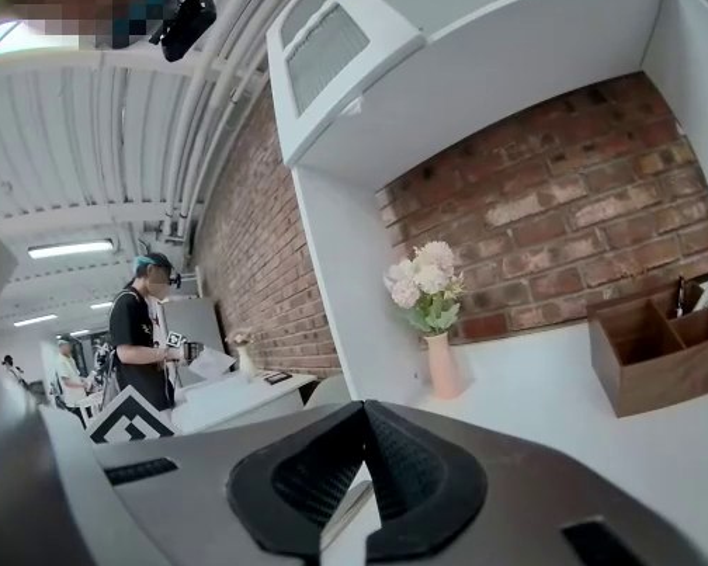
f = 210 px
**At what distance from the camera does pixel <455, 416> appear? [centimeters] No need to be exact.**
30 centimeters

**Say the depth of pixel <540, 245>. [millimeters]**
351 millimeters

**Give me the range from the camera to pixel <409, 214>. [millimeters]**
551 millimeters

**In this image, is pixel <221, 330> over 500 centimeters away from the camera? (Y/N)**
N

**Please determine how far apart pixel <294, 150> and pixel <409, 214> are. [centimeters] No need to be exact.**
34 centimeters

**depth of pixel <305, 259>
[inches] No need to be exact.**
35 inches

